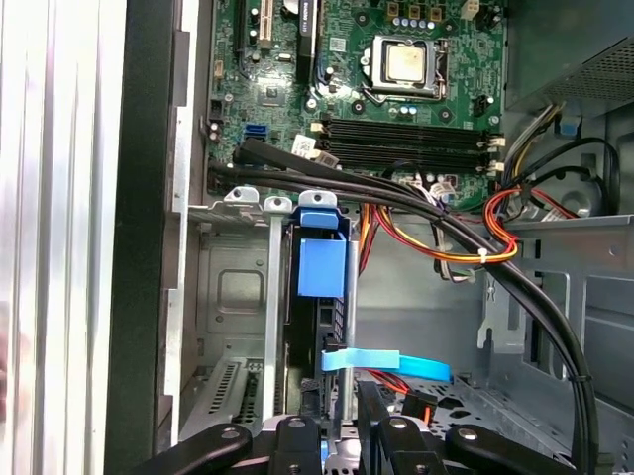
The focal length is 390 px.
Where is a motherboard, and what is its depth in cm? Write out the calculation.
Position in the image: (381, 84)
Opposite edges: (209, 101), (500, 104)
Apparent span = sqrt((500 - 209)^2 + (104 - 101)^2) = 291 px
Actual span: about 24.5 cm
Depth = focal length * actual span / apparent span = 390 * 24.5 / 291 = 32.8 cm
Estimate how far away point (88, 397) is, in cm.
31.7
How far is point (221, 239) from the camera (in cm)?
32.5
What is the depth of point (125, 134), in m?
0.154
